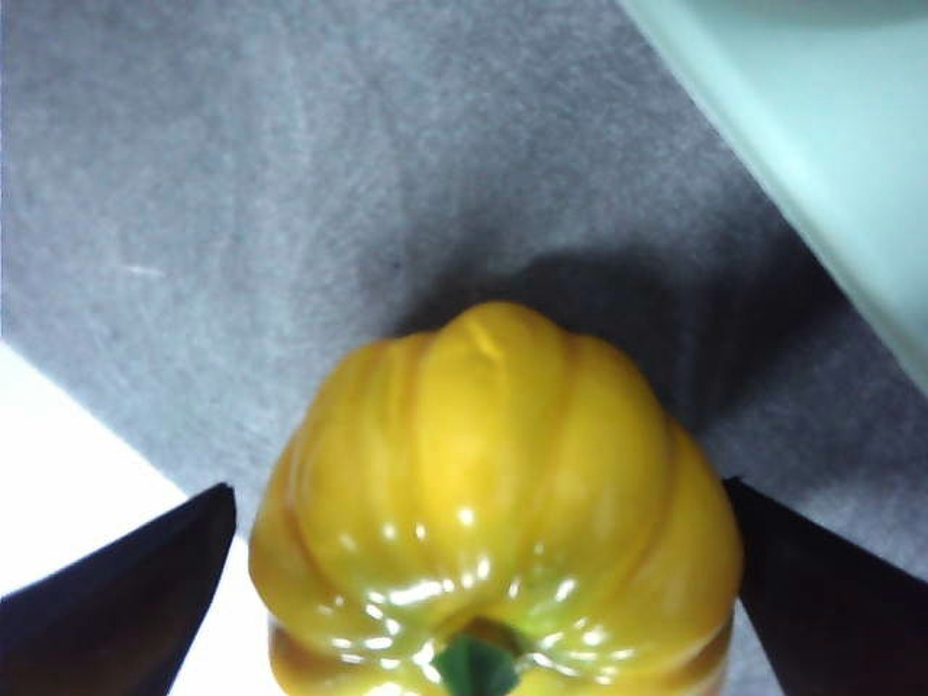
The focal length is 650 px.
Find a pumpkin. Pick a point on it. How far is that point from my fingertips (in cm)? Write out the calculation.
Where the fingertips would meet: at (481, 502), depth ≈ 12.3 cm
Pumpkin: at (493, 492), depth ≈ 8.6 cm
Forward = object depth - fingertip depth = 8.6 - 12.3 = -3.7 cm
Right of the fingertips ≈ 0.1 cm
Down from the fingertips ≈ -1.0 cm
Distance = √(forward² + right² + down²) = √((-3.7)² + 0.1² + (-1.0)²) = 3.8 cm
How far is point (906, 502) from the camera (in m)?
0.130
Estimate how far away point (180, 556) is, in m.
0.103
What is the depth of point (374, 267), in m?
0.129
